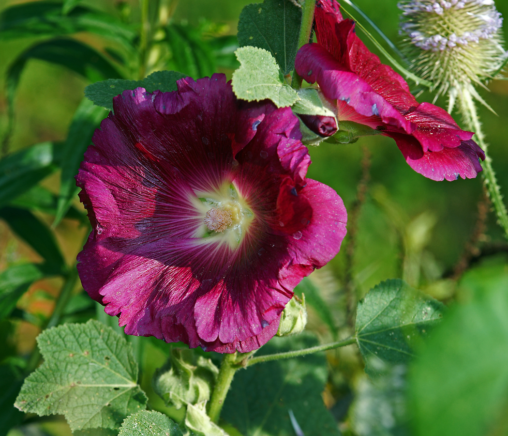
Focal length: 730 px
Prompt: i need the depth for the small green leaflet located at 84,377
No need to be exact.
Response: 0.28 metres

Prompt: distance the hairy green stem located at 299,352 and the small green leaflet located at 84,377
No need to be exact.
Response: 0.08 metres

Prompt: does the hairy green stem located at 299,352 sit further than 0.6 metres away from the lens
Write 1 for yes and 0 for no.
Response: 0

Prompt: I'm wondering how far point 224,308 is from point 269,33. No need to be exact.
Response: 0.10 metres

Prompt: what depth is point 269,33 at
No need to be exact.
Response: 0.25 metres

